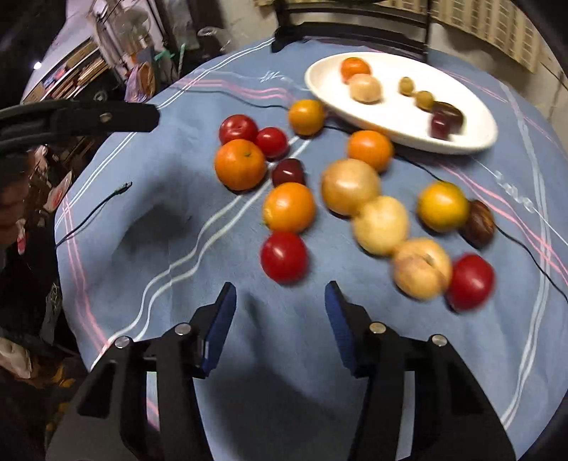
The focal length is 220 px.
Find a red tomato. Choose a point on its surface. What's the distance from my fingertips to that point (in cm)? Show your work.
Where the fingertips would meet: pixel (283, 291), depth ≈ 12.9 cm
Red tomato: pixel (284, 257), depth ≈ 12.9 cm
Forward = object depth − fingertip depth = 12.9 − 12.9 = 0.0 cm
Right of the fingertips ≈ 0.1 cm
Down from the fingertips ≈ -2.1 cm
Total distance = √(forward² + right² + down²) = √(0.0² + 0.1² + (-2.1)²) = 2.1 cm
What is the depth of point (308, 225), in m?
0.150
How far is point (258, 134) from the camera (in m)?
0.188
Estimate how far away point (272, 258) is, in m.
0.131
